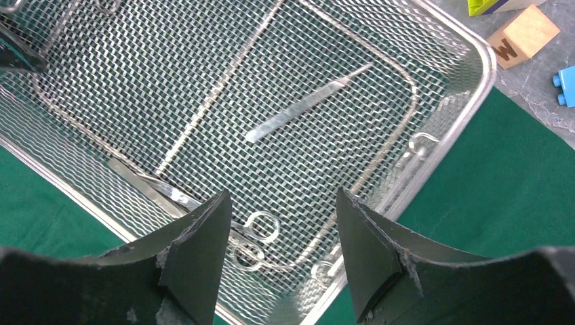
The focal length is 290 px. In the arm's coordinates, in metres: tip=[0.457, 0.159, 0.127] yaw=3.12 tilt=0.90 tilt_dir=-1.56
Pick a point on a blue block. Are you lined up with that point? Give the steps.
Blue block: at (565, 98)
Spot straight below the gripper: (289, 183)
Offset right in the image ≈ 0.227 m
Offset up in the image ≈ 0.071 m
Image right, in the arm's axes = (cos(yaw), sin(yaw)) = (cos(3.12), sin(3.12)) = (-1.000, 0.022)
Image up, in the arm's axes = (-sin(yaw), cos(yaw)) = (-0.022, -1.000)
Move = offset right * image right + offset up * image up = 0.227 * (-1.000, 0.022) + 0.071 * (-0.022, -1.000) = (-0.229, -0.066) m
Goal = tip + move = (0.457, 0.159) + (-0.229, -0.066) = (0.228, 0.093) m
Length of the move = sqrt((-0.229)^2 + (-0.066)^2) = 0.238 m
Lined up (within 0.02 m)? 0.238 >= 0.02, so no
